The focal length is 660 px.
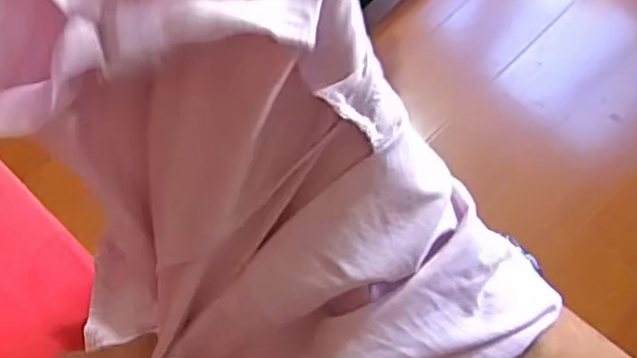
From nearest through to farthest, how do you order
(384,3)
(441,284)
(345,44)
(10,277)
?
(345,44) < (441,284) < (10,277) < (384,3)

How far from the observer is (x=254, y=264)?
0.973 ft

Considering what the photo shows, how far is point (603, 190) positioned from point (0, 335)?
1.286 metres

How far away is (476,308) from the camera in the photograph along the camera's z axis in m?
0.309

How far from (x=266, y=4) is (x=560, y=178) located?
142.4cm

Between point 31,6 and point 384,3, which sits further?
point 384,3

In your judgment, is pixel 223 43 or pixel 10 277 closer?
pixel 223 43

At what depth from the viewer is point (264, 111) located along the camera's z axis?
0.263 m

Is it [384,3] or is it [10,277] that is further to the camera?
[384,3]

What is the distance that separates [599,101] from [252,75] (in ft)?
4.542

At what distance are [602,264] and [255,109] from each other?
1372mm

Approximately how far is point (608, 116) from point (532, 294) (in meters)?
1.280

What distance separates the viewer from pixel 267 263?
295mm

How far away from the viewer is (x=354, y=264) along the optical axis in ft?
0.928

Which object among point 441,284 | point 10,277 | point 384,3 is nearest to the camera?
point 441,284

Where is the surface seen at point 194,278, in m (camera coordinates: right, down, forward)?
(-0.057, 0.046, 0.296)

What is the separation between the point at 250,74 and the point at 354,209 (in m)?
0.072

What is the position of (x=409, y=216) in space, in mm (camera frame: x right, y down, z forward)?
(38, 16, 287)

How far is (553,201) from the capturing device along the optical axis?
5.071ft

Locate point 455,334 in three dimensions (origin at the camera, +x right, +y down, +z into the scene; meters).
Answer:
(0.060, 0.070, 0.300)

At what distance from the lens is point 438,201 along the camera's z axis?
0.292 meters

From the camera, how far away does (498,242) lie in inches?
13.05

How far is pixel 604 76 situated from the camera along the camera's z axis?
4.902 feet
